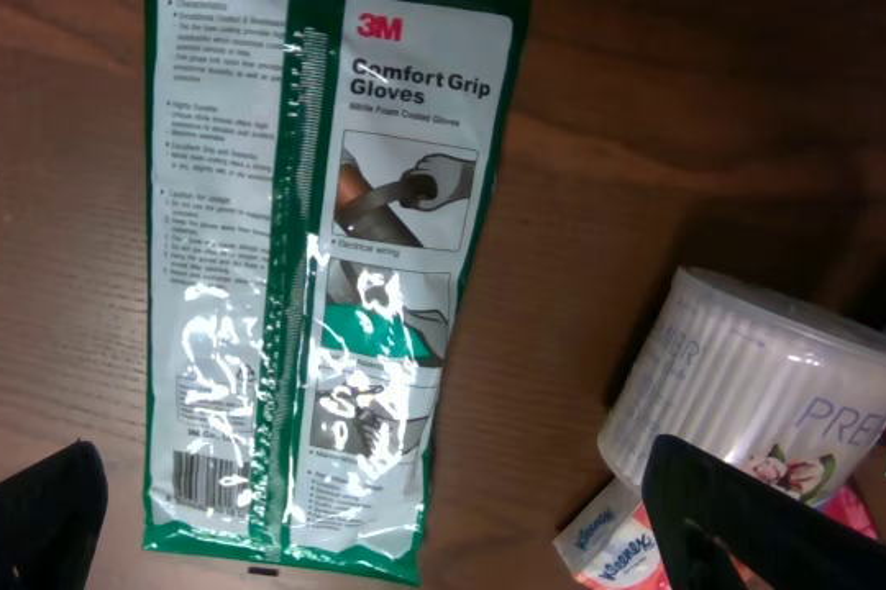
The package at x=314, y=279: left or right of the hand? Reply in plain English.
For alignment with the package at x=314, y=279, the direction of travel is left.
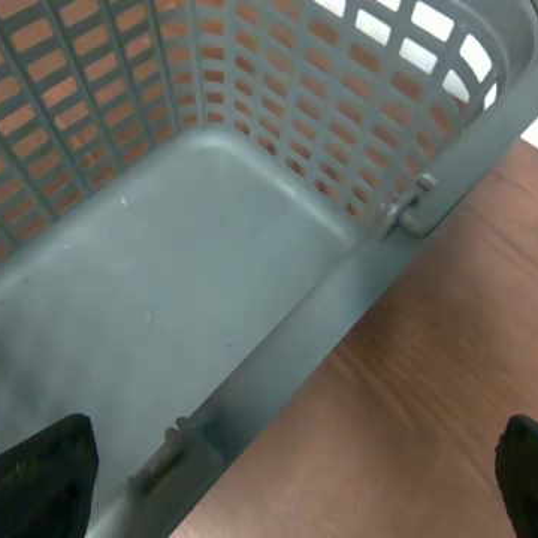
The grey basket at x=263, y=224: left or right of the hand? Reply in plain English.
For alignment with the grey basket at x=263, y=224, the direction of travel is left.
